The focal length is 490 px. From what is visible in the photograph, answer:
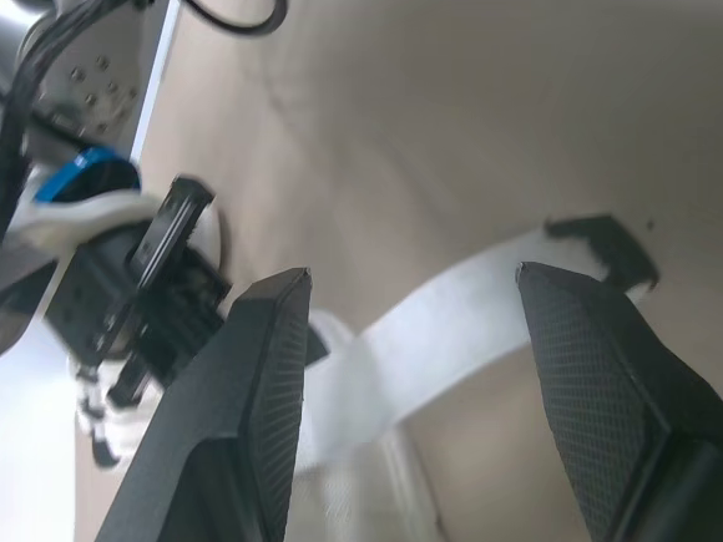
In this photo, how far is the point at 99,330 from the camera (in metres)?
0.177

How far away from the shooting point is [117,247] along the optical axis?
0.183m

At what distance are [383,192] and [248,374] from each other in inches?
5.58

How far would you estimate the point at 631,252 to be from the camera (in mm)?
112

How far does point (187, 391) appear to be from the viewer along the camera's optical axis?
64mm

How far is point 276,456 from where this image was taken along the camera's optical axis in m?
0.071

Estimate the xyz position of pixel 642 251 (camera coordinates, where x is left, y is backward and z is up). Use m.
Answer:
(-0.063, -0.109, 0.004)

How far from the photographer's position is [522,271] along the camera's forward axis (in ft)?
0.336

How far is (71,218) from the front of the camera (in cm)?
17.6

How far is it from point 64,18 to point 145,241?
0.075 m

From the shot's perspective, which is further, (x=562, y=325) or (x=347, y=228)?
(x=347, y=228)

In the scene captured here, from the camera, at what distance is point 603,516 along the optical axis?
2.69 inches

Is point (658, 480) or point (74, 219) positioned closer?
point (658, 480)

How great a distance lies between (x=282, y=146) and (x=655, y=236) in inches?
8.39

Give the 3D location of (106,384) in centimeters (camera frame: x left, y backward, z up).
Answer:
(11.7, -22.8, -5.2)

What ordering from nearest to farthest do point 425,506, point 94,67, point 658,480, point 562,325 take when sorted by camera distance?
point 658,480
point 562,325
point 425,506
point 94,67
